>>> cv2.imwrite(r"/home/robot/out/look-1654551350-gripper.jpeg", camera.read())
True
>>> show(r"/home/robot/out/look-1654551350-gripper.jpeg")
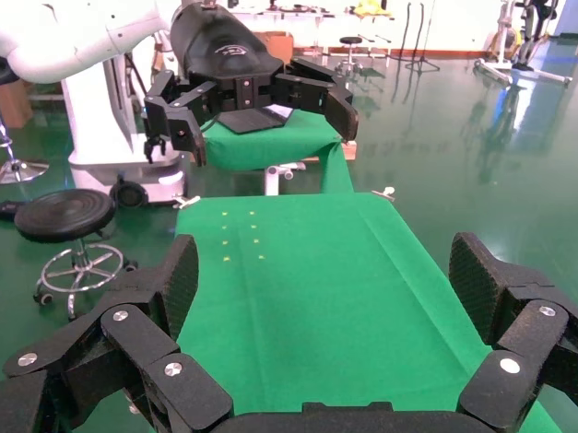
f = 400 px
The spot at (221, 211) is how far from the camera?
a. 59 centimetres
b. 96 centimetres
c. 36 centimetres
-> b
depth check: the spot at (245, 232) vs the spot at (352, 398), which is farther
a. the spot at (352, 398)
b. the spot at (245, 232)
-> b
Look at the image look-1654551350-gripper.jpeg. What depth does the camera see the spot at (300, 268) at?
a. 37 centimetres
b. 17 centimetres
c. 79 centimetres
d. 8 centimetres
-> c
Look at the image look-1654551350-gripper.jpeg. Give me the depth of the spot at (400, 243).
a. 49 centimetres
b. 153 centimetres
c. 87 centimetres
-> c
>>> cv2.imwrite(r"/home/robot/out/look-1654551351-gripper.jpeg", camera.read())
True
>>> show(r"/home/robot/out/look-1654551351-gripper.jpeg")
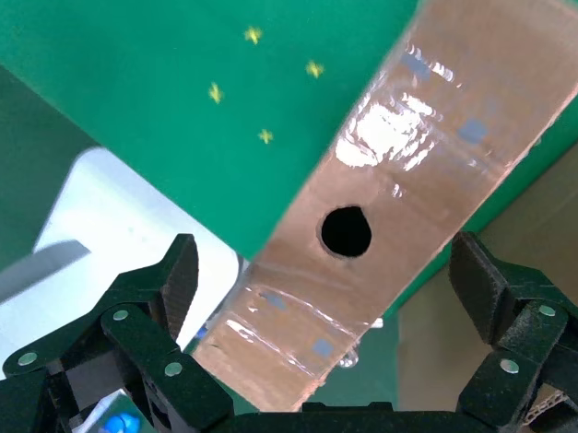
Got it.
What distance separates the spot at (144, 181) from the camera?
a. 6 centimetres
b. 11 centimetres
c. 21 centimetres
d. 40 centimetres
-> d
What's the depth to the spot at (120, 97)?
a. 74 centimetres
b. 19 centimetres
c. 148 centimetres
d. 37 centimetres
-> d
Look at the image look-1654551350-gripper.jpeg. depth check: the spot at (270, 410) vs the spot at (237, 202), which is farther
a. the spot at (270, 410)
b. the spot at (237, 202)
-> b
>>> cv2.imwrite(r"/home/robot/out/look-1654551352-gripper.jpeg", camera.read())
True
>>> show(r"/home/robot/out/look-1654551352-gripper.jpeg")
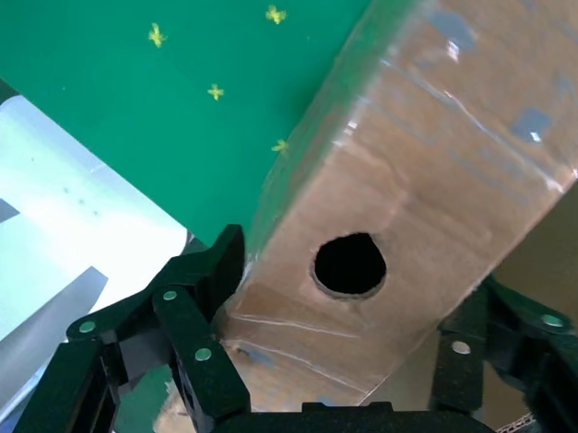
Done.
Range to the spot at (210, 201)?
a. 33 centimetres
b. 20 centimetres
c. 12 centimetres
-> a
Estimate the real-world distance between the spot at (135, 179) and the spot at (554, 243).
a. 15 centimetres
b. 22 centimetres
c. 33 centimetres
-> c
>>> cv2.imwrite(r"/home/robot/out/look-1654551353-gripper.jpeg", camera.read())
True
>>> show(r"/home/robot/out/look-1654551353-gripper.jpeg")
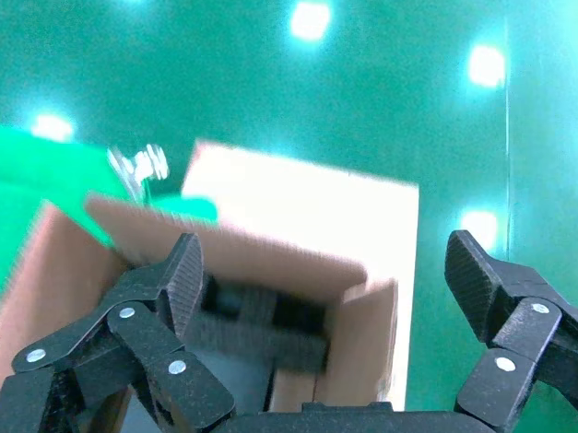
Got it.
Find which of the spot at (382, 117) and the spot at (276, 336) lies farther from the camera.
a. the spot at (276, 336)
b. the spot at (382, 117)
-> b
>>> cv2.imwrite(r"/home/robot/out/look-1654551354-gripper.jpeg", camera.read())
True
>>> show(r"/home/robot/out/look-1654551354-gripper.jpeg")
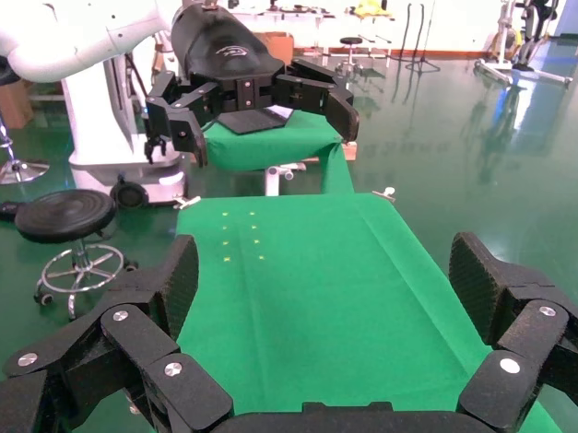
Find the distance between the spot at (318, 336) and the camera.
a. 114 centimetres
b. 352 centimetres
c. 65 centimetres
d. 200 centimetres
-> c
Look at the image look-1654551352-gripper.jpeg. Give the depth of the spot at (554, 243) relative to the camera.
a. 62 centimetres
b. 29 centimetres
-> b
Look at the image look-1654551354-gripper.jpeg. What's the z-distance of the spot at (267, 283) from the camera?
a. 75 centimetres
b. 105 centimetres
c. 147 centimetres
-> a
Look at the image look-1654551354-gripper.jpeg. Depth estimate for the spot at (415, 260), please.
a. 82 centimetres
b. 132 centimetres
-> a
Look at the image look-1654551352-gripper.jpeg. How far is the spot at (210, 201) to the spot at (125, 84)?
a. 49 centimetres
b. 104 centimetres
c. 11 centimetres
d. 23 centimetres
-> c
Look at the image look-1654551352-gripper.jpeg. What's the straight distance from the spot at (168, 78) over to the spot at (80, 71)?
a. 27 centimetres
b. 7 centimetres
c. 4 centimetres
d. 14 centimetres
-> b
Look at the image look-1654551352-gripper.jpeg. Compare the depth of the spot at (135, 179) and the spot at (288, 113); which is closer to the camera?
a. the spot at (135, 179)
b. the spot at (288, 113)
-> b
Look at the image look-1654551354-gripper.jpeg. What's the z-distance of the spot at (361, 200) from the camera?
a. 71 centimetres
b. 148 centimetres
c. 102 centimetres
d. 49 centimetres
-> c
